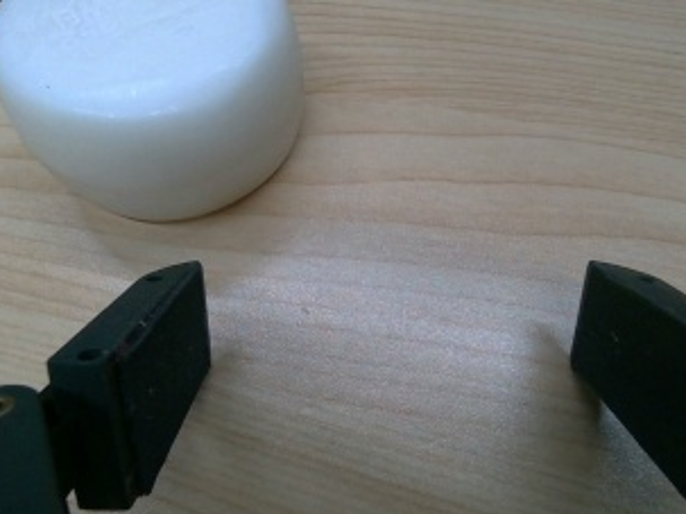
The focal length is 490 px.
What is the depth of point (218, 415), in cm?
10.0
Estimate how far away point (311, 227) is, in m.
0.121
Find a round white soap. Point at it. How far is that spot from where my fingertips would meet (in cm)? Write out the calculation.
Where the fingertips would meet: at (389, 300), depth ~ 11.2 cm
Round white soap: at (148, 87), depth ~ 9.3 cm
Forward = object depth - fingertip depth = 9.3 - 11.2 = -1.9 cm
Right of the fingertips ~ -4.7 cm
Down from the fingertips ~ -4.1 cm
Distance = sqrt(forward**2 + right**2 + down**2) = sqrt((-1.9)**2 + (-4.7)**2 + (-4.1)**2) = 6.5 cm
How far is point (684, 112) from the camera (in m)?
0.138
